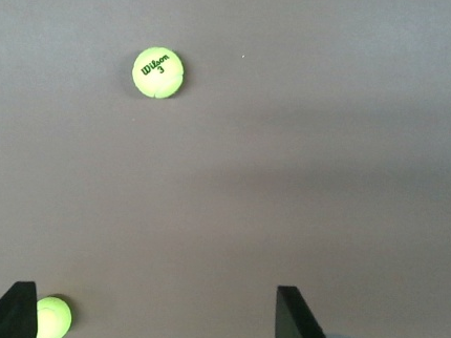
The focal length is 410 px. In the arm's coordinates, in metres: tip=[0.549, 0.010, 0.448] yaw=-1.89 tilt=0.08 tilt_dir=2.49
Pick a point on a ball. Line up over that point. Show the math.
Ball: pixel (156, 68)
Where the gripper would land: (183, 147)
Error right in the picture ≈ -0.032 m
Error up in the picture ≈ 0.114 m
Picture right, in the arm's axes = (cos(yaw), sin(yaw)) = (cos(-1.89), sin(-1.89)) = (-0.314, -0.949)
Picture up, in the arm's axes = (-sin(yaw), cos(yaw)) = (0.949, -0.314)
Move = error right × picture right + error up × picture up = -0.032 × (-0.314, -0.949) + 0.114 × (0.949, -0.314) = (0.118, -0.005) m
Target = tip + move = (0.549, 0.010) + (0.118, -0.005) = (0.667, 0.005) m
Length of the move = √(0.118² + (-0.005)²) = 0.118 m
Lined up before the move (within 0.02 m)? 0.118 ≥ 0.02, so no
